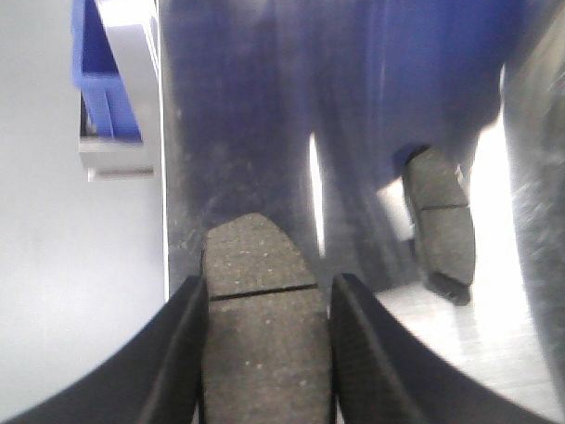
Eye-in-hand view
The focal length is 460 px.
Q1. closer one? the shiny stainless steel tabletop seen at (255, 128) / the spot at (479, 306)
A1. spot at (479, 306)

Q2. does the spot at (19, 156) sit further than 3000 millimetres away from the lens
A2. nope

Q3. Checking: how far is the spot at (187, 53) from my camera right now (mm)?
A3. 374

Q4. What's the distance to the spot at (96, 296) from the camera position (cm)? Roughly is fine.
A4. 107

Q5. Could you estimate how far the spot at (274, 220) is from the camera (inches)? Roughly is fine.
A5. 12

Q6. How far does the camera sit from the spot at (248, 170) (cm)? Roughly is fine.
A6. 33

